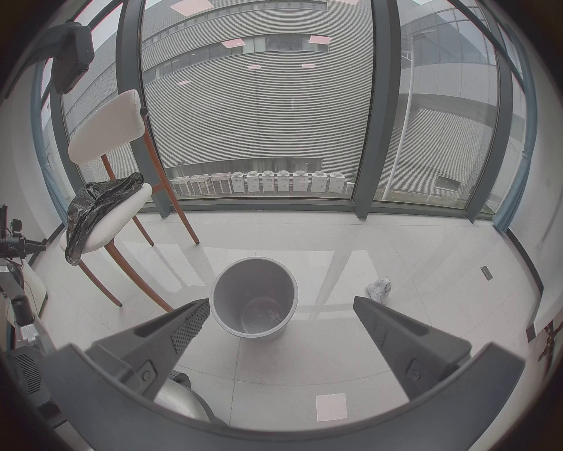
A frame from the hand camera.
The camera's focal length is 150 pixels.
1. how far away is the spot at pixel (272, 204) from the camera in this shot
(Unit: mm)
649 mm from the camera.
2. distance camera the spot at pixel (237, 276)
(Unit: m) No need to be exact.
The camera is 0.29 m from the spot at pixel (237, 276).
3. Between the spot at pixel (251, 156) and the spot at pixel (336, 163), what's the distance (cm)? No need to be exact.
roughly 35 cm
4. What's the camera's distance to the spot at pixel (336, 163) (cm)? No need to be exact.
Roughly 58 cm.
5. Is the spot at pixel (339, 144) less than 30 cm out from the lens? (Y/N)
N
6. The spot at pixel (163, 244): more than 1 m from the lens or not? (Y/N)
N
